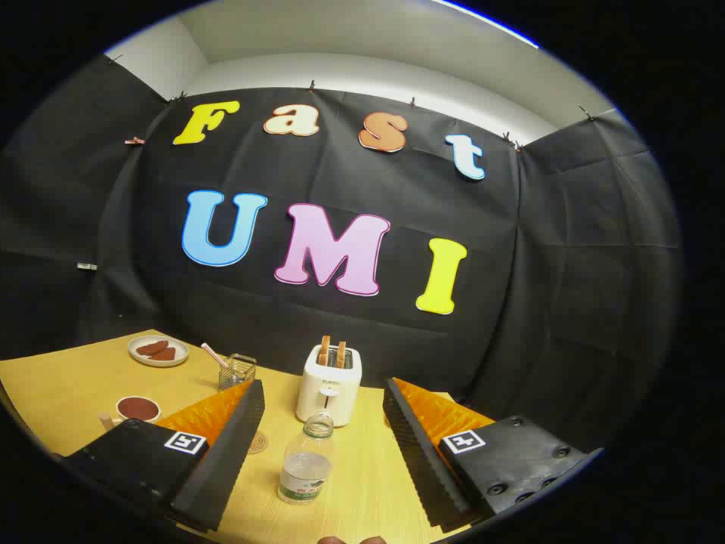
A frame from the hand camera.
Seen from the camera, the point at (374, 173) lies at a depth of 850 millimetres.
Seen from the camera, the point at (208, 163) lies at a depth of 768 millimetres.
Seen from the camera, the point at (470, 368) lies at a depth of 860 millimetres.
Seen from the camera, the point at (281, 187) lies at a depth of 795 millimetres.
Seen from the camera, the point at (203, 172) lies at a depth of 761 millimetres.
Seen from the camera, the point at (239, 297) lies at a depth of 743 millimetres.
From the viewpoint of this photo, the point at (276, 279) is 759 millimetres away.
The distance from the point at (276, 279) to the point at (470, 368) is 834 millimetres.
